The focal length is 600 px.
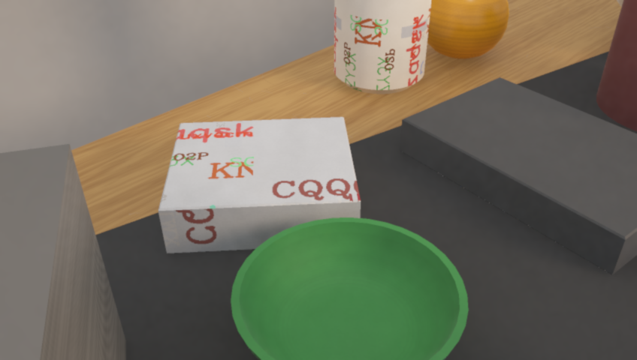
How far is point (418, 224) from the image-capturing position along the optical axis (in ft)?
0.963

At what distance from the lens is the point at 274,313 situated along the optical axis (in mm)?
238

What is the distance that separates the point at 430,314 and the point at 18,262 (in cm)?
15.0

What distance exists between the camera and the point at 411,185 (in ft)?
1.050

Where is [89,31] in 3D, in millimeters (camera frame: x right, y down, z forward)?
(-201, -130, 530)

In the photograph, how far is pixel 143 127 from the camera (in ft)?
1.232

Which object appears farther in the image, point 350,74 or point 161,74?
point 161,74

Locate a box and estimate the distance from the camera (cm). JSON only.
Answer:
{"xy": [536, 165], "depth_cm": 29.6}

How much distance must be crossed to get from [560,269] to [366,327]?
95 millimetres

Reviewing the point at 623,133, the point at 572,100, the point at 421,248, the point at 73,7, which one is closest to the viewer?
the point at 421,248

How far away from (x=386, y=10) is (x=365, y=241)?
6.83 inches

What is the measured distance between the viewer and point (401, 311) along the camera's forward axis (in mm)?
242

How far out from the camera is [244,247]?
0.911 feet

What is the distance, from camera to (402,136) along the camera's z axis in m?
0.341

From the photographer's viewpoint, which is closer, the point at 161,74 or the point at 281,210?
the point at 281,210

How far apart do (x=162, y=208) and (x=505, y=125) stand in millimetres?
186

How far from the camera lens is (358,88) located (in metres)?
0.409

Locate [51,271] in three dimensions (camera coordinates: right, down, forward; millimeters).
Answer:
(-61, 21, 139)
